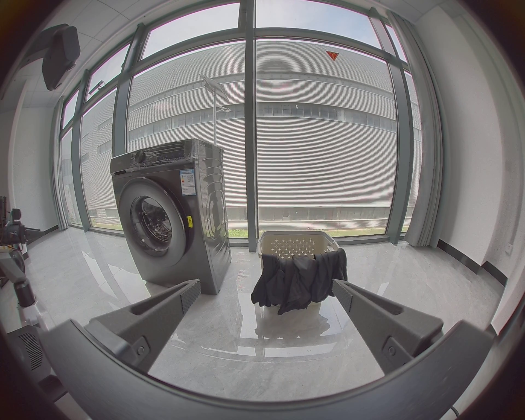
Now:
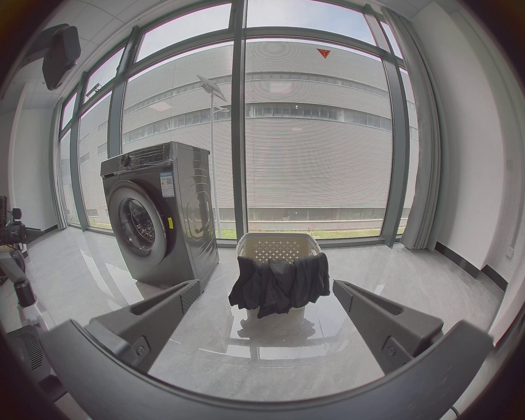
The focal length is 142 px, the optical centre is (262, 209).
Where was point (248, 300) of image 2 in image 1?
[271, 297]
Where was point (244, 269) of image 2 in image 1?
[267, 266]
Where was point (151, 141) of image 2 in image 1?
[159, 139]
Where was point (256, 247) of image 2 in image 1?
[272, 245]
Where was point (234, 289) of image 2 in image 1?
[257, 287]
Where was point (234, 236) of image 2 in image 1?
[242, 235]
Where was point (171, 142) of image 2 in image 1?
[192, 139]
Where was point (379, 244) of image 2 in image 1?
[385, 242]
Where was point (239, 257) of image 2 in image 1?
[262, 255]
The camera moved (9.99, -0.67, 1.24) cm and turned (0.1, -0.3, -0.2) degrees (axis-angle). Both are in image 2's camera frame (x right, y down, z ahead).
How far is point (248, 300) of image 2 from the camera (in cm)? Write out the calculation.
In image 1: (271, 297)
Lens distortion: too large to triangulate
Depth by eye ≈ 52.4 cm
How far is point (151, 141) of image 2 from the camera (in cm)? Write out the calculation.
In image 1: (159, 139)
Lens distortion: too large to triangulate
Depth by eye ≈ 109.7 cm
